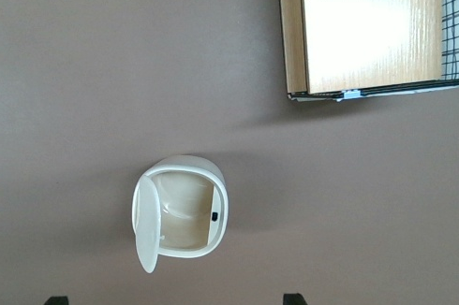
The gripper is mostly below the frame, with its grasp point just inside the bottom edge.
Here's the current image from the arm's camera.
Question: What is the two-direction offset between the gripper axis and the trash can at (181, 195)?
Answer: 0.028 m to the left, 0.049 m down

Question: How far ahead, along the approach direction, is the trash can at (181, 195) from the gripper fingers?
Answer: 0.437 m

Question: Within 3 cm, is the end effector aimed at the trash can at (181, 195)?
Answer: no

